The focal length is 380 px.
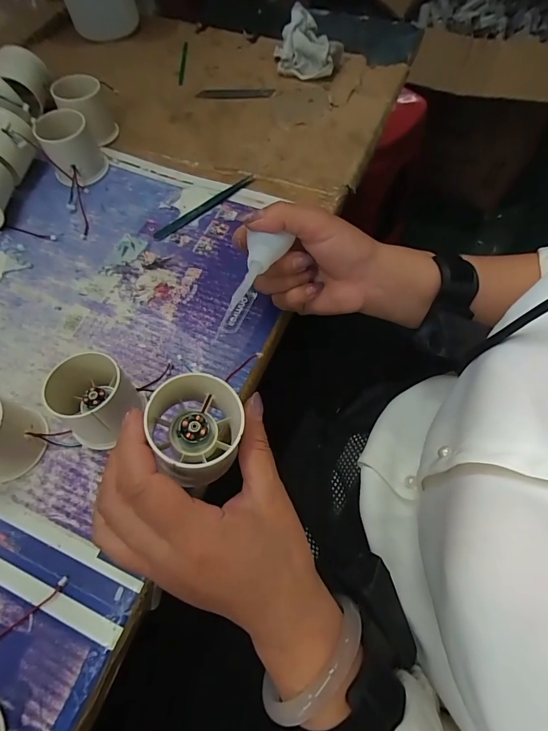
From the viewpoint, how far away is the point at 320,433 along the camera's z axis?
0.369m

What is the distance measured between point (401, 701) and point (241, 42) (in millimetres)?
743

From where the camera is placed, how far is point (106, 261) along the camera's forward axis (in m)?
0.364

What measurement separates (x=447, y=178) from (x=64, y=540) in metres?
1.375

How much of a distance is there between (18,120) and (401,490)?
49.4 cm

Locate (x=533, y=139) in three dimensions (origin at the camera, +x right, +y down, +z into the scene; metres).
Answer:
(0.868, -0.753, 1.260)

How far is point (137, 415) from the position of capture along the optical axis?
0.192 meters

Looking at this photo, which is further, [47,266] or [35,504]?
[47,266]

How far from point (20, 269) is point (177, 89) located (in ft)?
1.061

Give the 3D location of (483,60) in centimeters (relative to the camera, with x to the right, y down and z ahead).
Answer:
(56.9, -83.0, 102.7)

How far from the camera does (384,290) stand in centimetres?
29.3

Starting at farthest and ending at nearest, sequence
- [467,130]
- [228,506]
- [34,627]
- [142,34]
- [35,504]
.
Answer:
[467,130]
[142,34]
[35,504]
[34,627]
[228,506]

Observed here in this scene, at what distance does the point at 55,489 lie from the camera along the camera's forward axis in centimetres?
27.1

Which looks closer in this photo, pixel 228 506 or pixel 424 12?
pixel 228 506

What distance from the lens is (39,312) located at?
337 mm

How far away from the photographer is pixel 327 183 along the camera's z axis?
1.328ft

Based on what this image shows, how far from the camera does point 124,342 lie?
325 millimetres

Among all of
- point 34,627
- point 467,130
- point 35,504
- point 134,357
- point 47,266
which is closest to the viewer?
point 34,627

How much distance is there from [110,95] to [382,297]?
0.438 m

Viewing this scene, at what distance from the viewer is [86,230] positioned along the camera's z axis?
38.3cm

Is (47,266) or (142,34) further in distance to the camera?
(142,34)

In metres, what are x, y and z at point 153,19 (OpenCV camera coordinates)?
(-0.187, -0.535, 0.584)

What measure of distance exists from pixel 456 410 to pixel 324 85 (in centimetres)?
46.5
